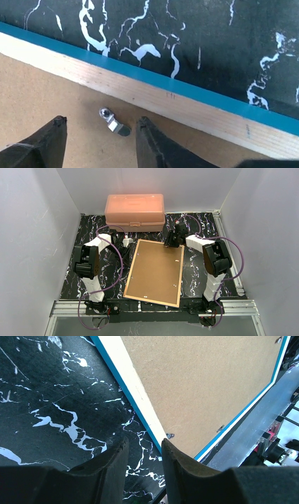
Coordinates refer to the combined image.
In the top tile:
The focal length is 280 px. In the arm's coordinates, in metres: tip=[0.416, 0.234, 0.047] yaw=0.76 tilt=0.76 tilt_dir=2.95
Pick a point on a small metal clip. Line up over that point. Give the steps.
Small metal clip: at (115, 123)
Spot straight below the gripper: (112, 113)
Error right in the picture ≈ 0.004 m
Error up in the picture ≈ -0.005 m
Picture right, in the arm's axes = (cos(yaw), sin(yaw)) = (cos(0.76), sin(0.76)) = (0.725, 0.689)
Picture up, in the arm's axes = (-sin(yaw), cos(yaw)) = (-0.689, 0.725)
Move = error right × picture right + error up × picture up = 0.004 × (0.725, 0.689) + (-0.005) × (-0.689, 0.725) = (0.006, -0.001) m
Target = tip + move = (0.416, 0.234) + (0.006, -0.001) = (0.422, 0.233) m
Distance to move = √(0.006² + (-0.001)²) = 0.006 m
Lined up to begin with (within 0.02 m)? 0.006 < 0.02, so yes
